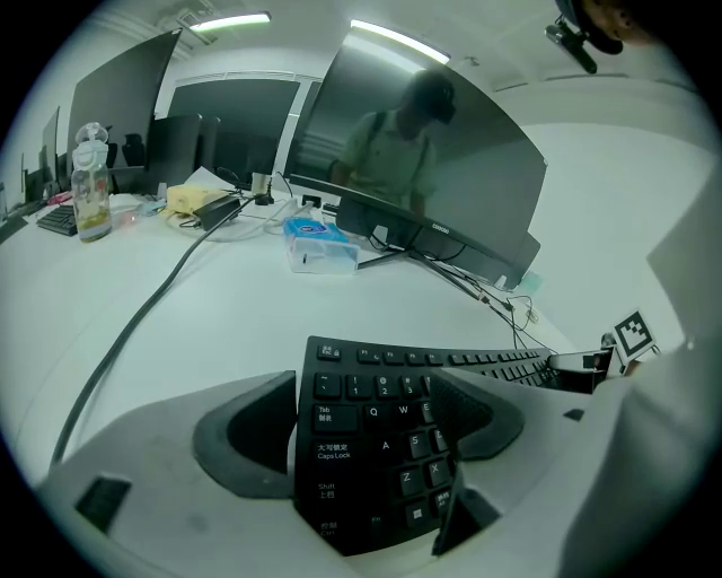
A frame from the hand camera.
> Where in the image do you see a curved monitor, and how far from the camera (in centimeters)?
[430, 171], 27 cm
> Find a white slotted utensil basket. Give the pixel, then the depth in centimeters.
No white slotted utensil basket in view, so I can't say.
> Not the pixel distance, the real one: how far is the point at [482, 291] from the point at [398, 132]?
Somewhere around 46 cm.
